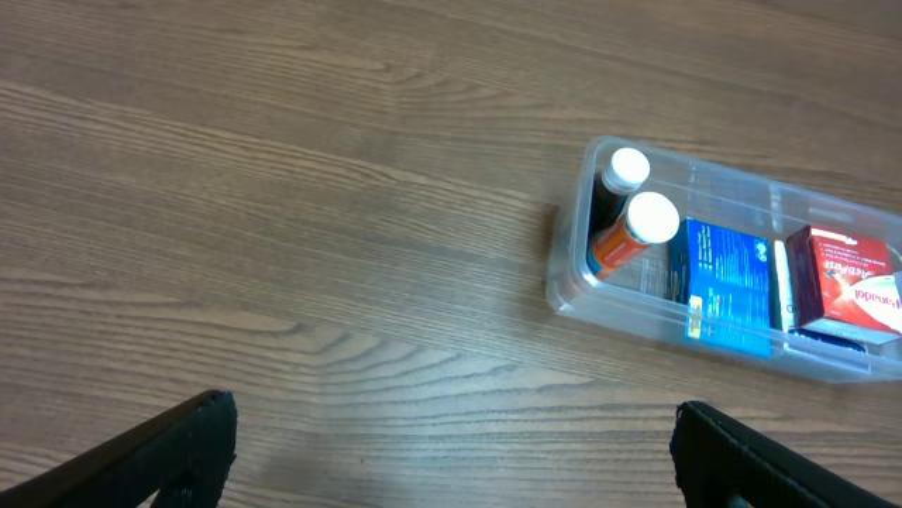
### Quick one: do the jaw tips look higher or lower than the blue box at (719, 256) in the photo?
lower

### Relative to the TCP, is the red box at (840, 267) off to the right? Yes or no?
yes

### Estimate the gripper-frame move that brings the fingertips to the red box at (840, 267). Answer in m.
right: 0.325 m, down: 0.104 m, forward: 0.267 m

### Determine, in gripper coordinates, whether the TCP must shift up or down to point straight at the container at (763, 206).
down

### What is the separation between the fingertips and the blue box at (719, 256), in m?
approximately 0.400 m

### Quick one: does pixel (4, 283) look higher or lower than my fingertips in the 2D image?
higher

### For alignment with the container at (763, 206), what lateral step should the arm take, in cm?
right: 26.8 cm

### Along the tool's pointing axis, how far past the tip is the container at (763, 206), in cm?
approximately 30.1 cm

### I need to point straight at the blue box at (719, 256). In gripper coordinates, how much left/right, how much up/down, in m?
right: 0.241 m, down: 0.110 m

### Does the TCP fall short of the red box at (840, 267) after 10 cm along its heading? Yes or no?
yes

